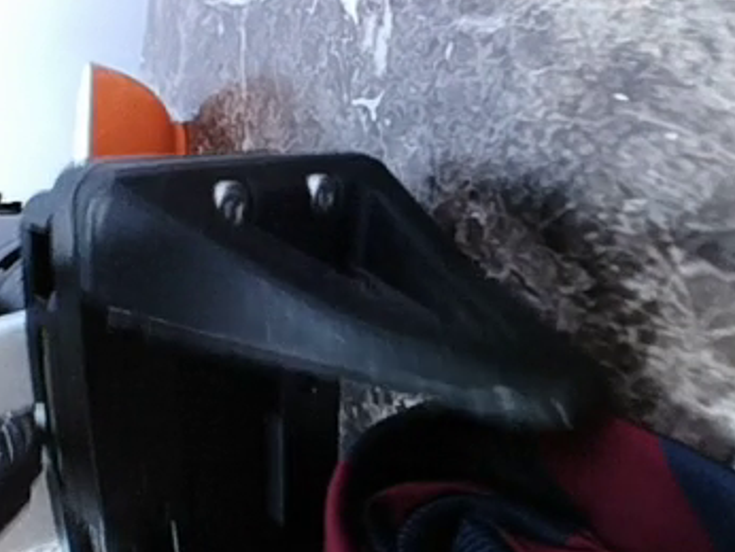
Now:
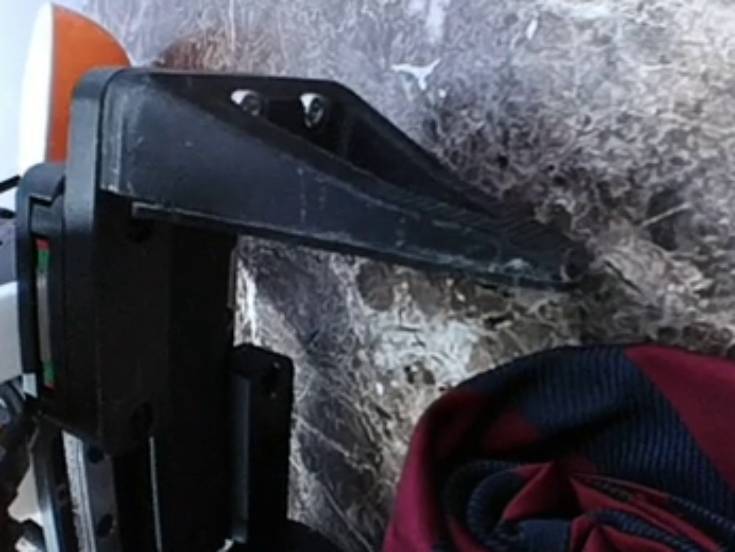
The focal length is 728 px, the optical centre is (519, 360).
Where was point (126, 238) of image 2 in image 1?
moved
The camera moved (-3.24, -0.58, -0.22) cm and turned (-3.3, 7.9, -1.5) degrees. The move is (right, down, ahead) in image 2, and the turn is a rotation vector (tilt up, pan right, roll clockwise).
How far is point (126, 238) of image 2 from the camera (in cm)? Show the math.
Same point in image 1: it moved, so can't triangulate
Estimated depth: about 11.3 cm
